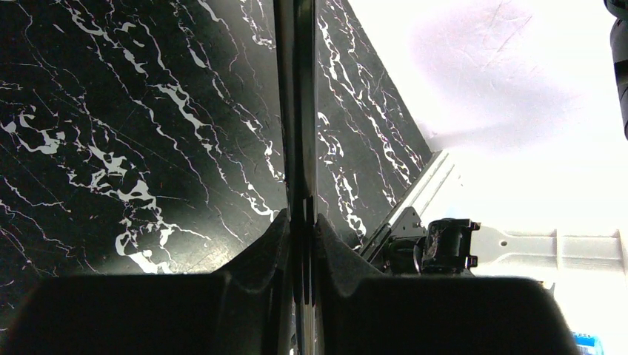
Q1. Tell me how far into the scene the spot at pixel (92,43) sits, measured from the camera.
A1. 12.6 in

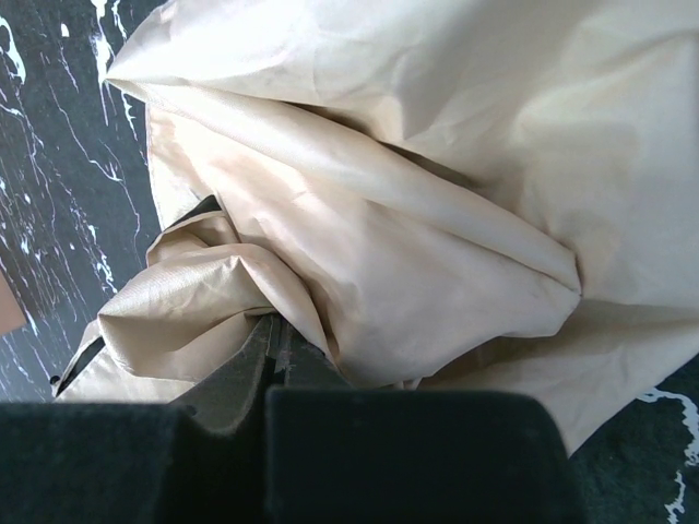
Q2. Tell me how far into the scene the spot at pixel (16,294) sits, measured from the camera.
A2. 14.6 in

